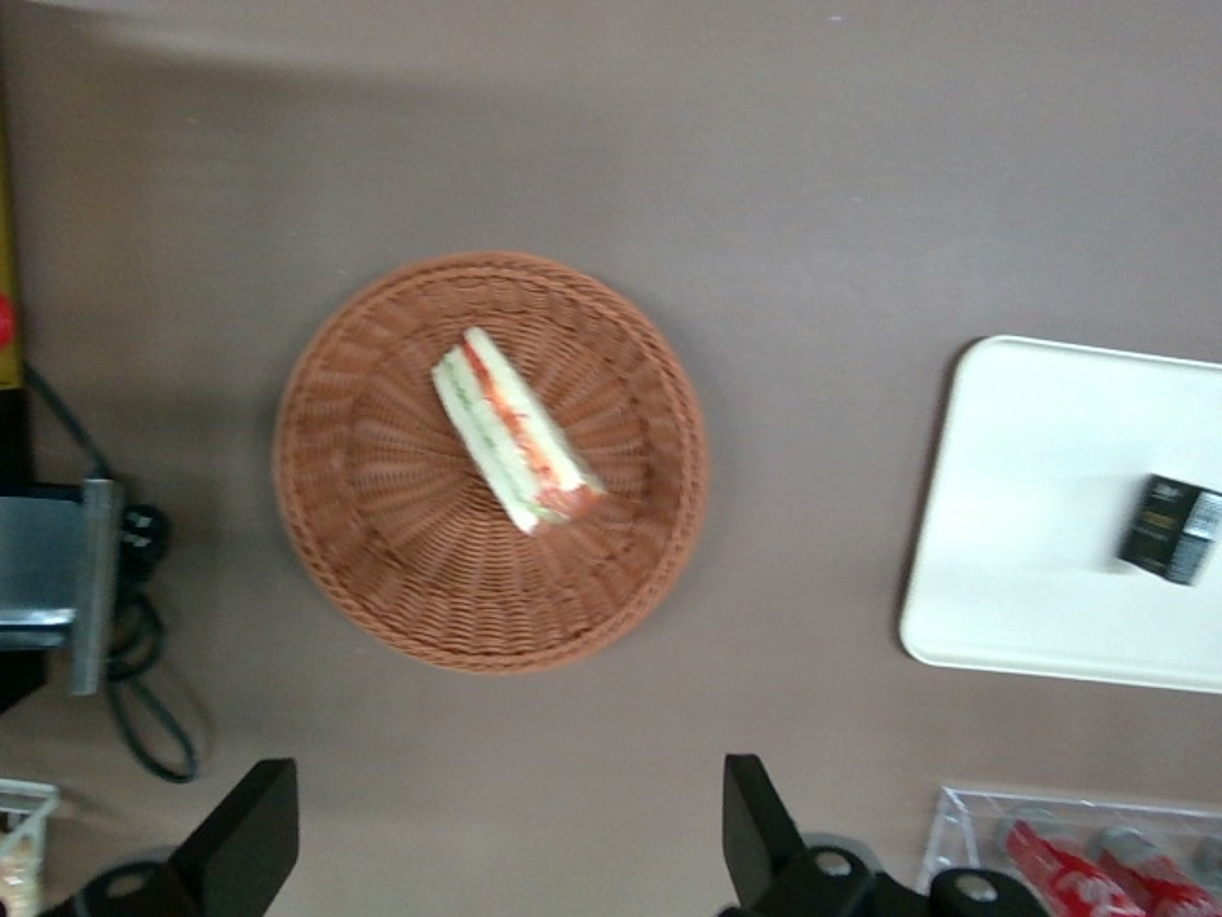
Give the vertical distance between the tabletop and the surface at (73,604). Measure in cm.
7.3 centimetres
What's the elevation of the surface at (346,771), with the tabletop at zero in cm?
0.0 centimetres
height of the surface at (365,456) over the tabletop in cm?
1.9 centimetres
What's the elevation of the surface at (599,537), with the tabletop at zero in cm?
1.6 centimetres
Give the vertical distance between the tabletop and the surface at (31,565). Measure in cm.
6.6 centimetres
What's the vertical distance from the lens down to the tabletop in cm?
55.4 centimetres
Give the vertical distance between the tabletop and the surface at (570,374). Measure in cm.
1.9 centimetres
